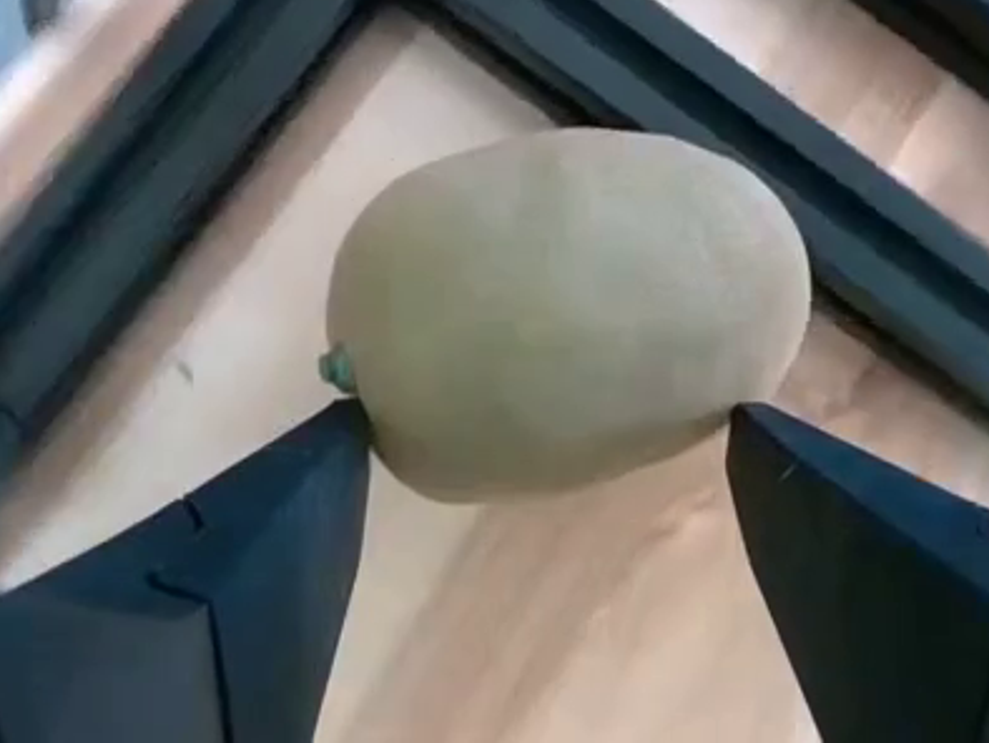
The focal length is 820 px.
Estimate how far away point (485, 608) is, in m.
0.147
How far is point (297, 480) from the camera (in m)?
0.079
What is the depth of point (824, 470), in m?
0.083
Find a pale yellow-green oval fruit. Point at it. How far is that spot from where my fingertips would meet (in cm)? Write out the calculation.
Where the fingertips would meet: pixel (557, 434), depth ≈ 10.9 cm
Pale yellow-green oval fruit: pixel (571, 277), depth ≈ 9.6 cm
Forward = object depth - fingertip depth = 9.6 - 10.9 = -1.3 cm
Right of the fingertips ≈ 0.0 cm
Down from the fingertips ≈ -2.1 cm
Distance = √(forward² + right² + down²) = √((-1.3)² + 0.0² + (-2.1)²) = 2.5 cm
